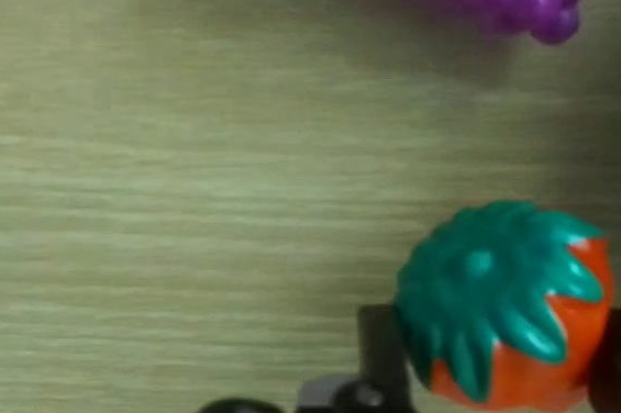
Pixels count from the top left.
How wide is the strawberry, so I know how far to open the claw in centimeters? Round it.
4 centimetres

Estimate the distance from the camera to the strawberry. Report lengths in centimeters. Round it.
15 centimetres

